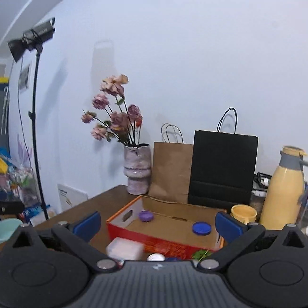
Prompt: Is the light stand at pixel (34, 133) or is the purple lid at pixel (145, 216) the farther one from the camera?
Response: The farther one is the light stand.

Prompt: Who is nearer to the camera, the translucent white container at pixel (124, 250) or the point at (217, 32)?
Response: Looks like the translucent white container at pixel (124, 250).

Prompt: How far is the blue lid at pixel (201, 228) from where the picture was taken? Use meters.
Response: 0.537 m.

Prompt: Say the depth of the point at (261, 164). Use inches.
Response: Looks like 25.6 in.

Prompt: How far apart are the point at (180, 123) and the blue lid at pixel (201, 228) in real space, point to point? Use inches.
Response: Around 18.4 in.

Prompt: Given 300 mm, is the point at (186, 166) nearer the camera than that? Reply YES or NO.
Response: NO.

